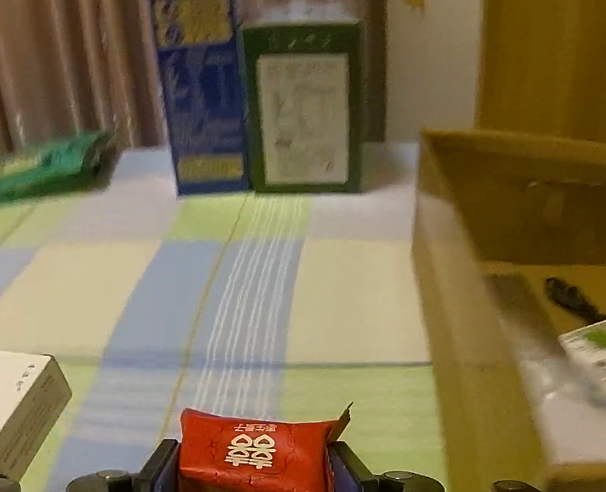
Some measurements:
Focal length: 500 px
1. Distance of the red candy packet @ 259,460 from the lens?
12.3cm
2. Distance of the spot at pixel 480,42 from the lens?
67.8cm
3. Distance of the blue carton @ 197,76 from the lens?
53.2cm
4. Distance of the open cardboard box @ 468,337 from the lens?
24.8cm
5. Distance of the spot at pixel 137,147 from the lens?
153.1cm
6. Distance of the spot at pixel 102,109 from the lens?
147.4cm
